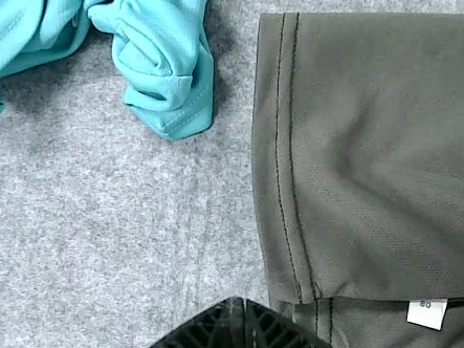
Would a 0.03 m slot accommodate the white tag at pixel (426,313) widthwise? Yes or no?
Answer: yes
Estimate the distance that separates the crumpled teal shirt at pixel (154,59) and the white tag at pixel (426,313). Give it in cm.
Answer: ~16.0 cm
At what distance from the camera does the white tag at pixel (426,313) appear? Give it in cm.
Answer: It's roughly 21.2 cm from the lens.
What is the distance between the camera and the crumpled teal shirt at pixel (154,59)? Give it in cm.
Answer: About 19.9 cm.
